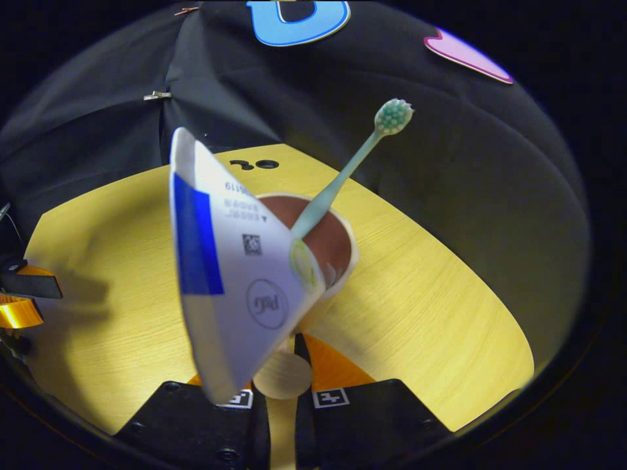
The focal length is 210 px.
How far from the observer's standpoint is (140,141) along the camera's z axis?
54.0cm

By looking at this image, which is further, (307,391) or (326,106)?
(326,106)

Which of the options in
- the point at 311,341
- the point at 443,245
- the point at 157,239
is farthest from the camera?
the point at 443,245

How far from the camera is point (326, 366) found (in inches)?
3.57

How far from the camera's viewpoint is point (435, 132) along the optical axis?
0.223 meters

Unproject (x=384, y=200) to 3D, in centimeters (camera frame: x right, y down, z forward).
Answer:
(14.1, -7.6, 39.2)

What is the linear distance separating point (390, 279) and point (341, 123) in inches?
13.25

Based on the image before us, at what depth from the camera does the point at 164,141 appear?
0.609 metres

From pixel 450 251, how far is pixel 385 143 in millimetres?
236

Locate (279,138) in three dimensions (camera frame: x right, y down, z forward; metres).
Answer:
(-0.087, -0.323, 0.548)

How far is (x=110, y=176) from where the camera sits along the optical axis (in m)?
0.561

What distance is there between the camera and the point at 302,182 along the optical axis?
396 millimetres

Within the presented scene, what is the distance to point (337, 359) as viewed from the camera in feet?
0.323

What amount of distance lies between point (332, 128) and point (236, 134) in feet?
1.263

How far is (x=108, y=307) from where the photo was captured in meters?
0.126

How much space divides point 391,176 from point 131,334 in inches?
17.78

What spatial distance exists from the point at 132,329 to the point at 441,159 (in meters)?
0.440

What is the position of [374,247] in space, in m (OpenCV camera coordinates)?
(0.084, 0.019, 0.277)

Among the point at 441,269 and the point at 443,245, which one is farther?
the point at 443,245

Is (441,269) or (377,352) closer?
(377,352)

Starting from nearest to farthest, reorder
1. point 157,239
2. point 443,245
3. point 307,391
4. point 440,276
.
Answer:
point 307,391, point 157,239, point 440,276, point 443,245

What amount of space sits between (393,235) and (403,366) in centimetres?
21.0

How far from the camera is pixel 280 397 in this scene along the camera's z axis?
0.067 meters
